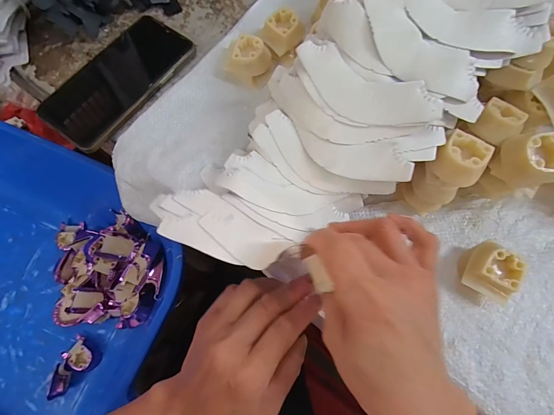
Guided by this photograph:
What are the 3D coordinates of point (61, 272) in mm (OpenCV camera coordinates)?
(-343, 104, 494)

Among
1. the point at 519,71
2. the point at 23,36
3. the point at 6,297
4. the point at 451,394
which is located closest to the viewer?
the point at 451,394

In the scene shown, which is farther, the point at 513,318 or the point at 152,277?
the point at 152,277

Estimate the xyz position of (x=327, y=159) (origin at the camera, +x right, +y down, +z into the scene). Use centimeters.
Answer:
(4.2, -3.9, 25.5)

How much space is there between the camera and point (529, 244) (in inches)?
11.18

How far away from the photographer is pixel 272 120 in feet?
0.871

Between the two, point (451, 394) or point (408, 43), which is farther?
point (408, 43)

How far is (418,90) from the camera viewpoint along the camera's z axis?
0.732 feet

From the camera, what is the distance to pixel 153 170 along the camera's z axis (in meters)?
0.302

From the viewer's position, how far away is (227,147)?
30.8 cm

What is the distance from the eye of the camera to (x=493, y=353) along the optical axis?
0.257 metres

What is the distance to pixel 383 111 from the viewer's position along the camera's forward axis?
235 millimetres

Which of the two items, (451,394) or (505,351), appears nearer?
(451,394)

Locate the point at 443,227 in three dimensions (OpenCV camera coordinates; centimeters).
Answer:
(15.5, 1.9, 29.0)

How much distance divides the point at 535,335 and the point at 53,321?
0.625 metres

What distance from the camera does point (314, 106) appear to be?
0.250 meters

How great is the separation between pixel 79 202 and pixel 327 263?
0.530 metres

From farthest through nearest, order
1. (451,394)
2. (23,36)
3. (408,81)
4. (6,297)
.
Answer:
(6,297) > (23,36) > (408,81) > (451,394)

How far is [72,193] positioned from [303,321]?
0.508 metres

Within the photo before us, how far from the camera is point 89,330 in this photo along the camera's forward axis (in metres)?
0.502

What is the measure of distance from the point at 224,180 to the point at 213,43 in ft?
0.612

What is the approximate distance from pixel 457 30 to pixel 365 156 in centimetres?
11.2

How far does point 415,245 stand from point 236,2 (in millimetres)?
349
